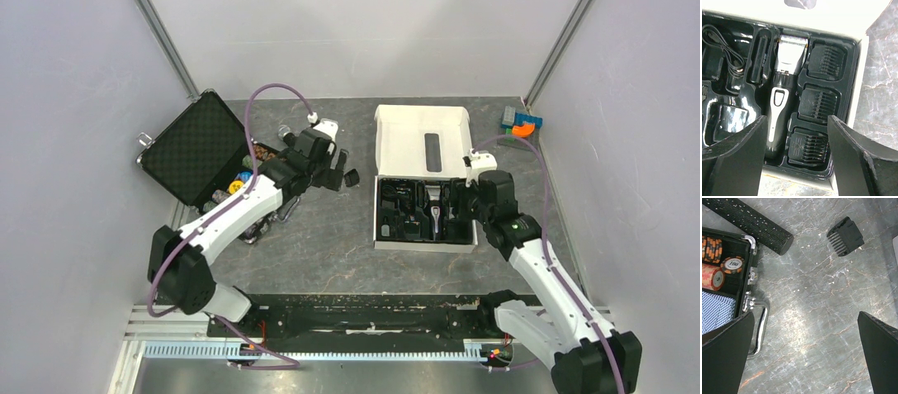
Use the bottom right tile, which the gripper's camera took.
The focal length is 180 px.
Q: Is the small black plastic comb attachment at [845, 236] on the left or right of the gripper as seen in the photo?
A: right
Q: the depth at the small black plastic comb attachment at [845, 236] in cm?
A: 29
